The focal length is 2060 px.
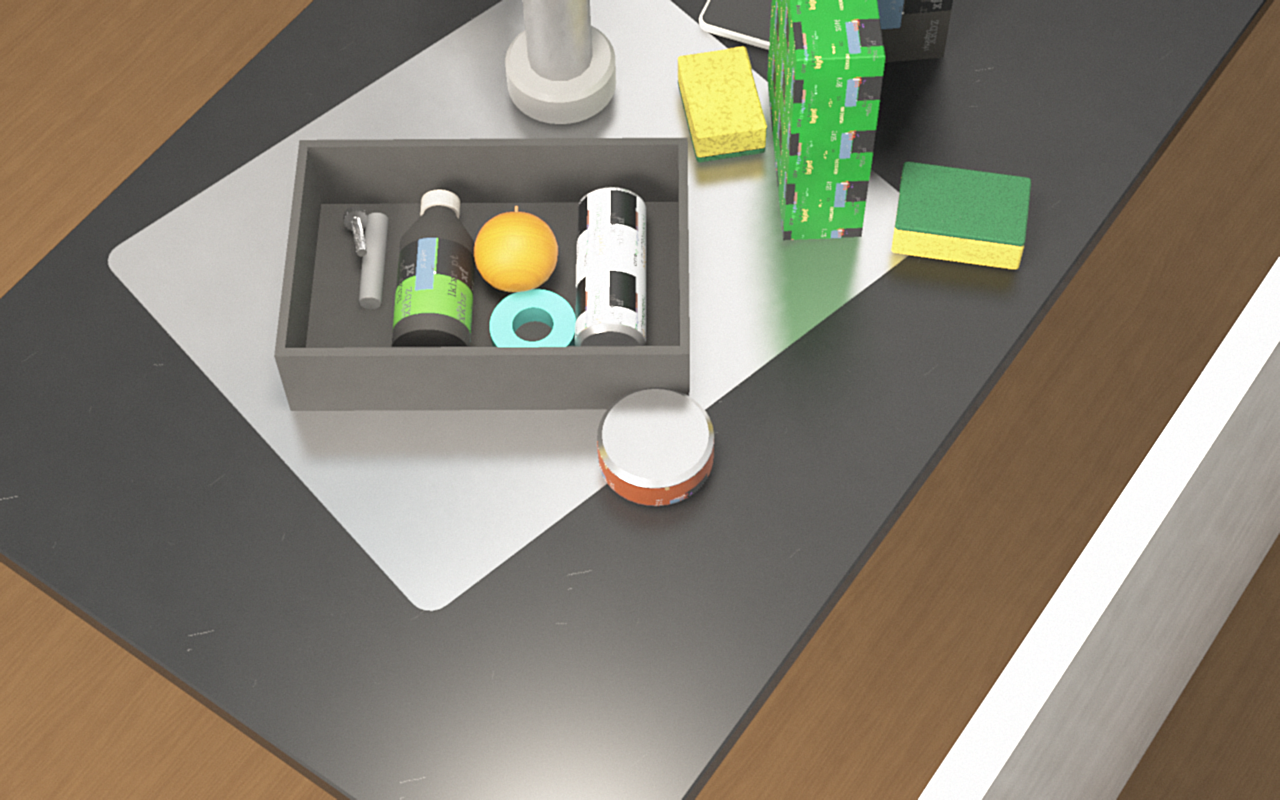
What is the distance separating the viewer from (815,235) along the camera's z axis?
162.2 centimetres

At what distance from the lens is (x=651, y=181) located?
1622 millimetres

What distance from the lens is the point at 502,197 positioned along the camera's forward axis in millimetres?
1640

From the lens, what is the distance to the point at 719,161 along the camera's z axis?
1.669 meters

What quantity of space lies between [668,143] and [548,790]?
50.8 centimetres

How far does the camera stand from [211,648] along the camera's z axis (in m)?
1.446

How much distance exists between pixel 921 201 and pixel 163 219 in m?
0.601

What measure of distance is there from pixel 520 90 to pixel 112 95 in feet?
3.622

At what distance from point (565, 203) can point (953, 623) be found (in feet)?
2.582

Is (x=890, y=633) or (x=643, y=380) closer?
(x=643, y=380)

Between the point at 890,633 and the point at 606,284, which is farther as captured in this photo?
the point at 890,633

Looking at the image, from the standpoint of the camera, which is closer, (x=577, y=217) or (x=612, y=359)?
(x=612, y=359)

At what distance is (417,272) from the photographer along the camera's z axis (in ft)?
5.057

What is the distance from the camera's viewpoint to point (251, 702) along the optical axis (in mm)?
1424

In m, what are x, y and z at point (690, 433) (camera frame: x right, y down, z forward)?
(0.037, 0.024, 1.492)

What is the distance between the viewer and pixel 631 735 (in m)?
1.407

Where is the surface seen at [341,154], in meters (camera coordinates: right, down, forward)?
(-0.231, -0.190, 1.595)
